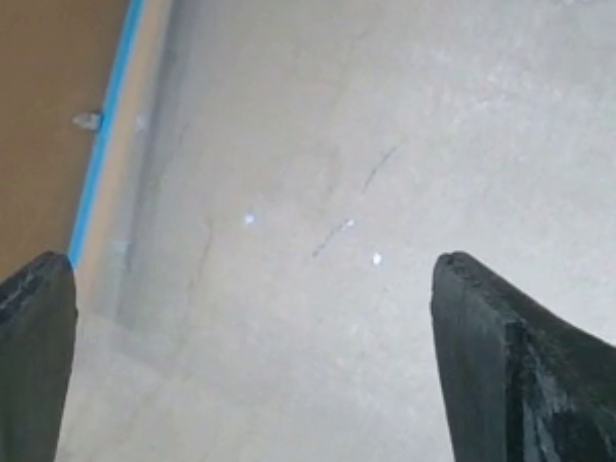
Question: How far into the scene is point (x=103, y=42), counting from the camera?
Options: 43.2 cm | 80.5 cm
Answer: 43.2 cm

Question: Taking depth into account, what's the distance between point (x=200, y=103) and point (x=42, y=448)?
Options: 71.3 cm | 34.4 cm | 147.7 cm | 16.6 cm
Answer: 34.4 cm

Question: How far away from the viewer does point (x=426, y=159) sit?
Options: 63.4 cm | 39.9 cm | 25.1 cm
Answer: 39.9 cm

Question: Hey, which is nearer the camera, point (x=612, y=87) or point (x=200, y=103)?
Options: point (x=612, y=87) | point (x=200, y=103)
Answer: point (x=612, y=87)

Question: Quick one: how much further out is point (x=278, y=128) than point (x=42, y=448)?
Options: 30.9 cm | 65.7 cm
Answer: 30.9 cm

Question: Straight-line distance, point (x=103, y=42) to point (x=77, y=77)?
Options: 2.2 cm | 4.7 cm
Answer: 2.2 cm

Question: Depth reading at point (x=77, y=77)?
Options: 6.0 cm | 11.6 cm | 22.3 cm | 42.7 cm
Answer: 42.7 cm

